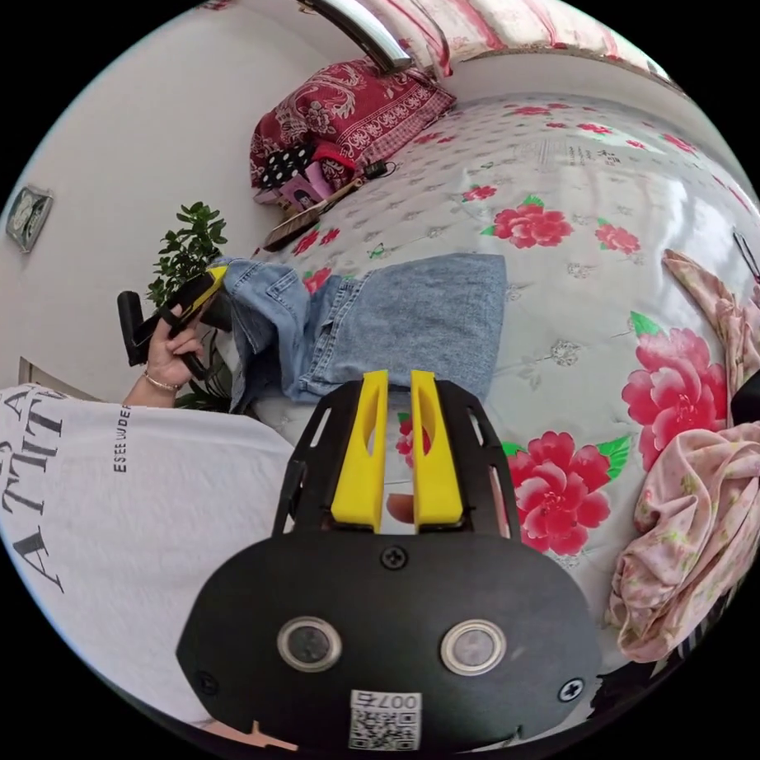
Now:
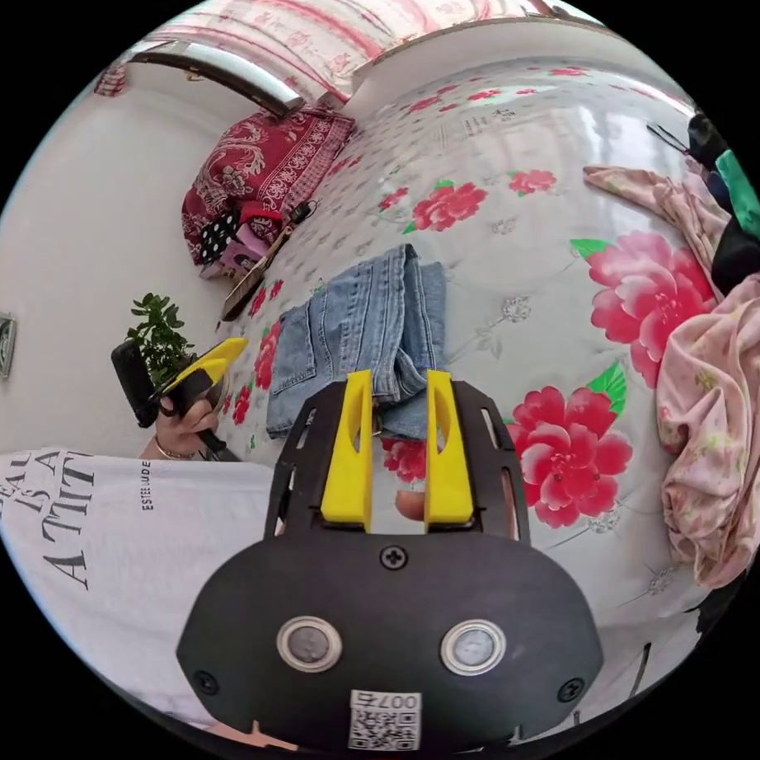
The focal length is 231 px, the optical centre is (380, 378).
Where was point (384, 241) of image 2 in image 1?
[460, 233]
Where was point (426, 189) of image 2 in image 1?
[515, 198]
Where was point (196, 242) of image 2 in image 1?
[260, 165]
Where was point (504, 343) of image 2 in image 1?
[543, 379]
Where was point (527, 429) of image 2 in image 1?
[535, 462]
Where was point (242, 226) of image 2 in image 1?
[313, 163]
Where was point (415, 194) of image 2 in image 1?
[502, 198]
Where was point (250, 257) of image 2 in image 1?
[311, 196]
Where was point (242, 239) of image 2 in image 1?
[309, 176]
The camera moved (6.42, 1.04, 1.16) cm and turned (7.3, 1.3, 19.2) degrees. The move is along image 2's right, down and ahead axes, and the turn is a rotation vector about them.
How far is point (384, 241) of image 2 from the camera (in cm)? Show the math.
Same point in image 1: (460, 233)
Lens distortion: too large to triangulate
Estimated depth ≈ 61.6 cm
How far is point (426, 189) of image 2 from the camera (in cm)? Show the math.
Same point in image 1: (515, 198)
Lens distortion: too large to triangulate
Estimated depth ≈ 57.4 cm
